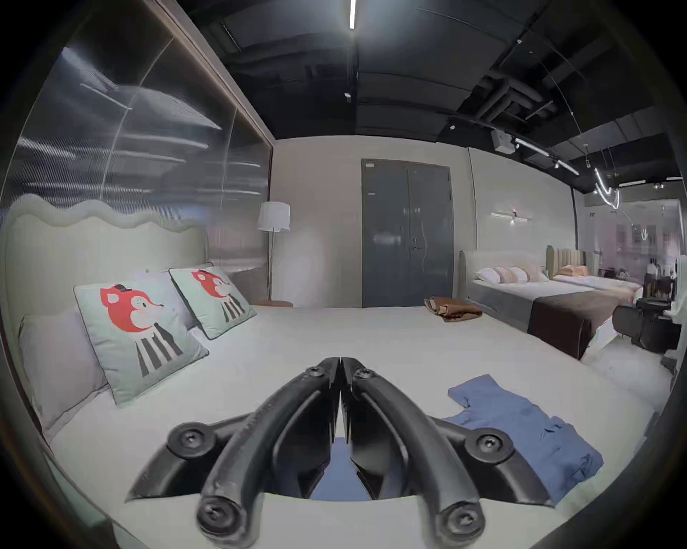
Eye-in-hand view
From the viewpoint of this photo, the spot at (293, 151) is 2.8 meters away.
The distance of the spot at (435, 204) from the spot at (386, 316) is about 2.4 meters.
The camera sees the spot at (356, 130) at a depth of 2.6 meters.
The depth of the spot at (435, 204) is 2.8 meters.
